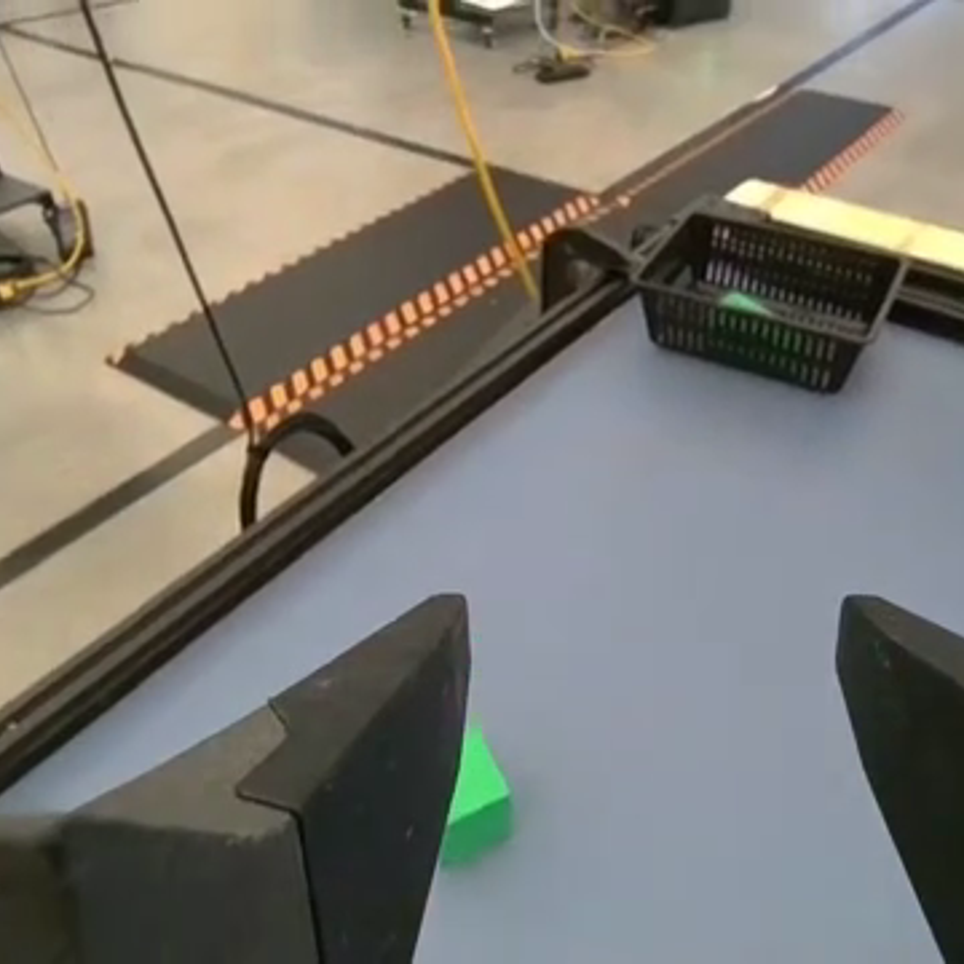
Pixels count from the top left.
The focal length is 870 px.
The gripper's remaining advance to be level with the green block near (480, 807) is 15.2 cm.
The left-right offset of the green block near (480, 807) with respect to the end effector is 4.4 cm to the left.
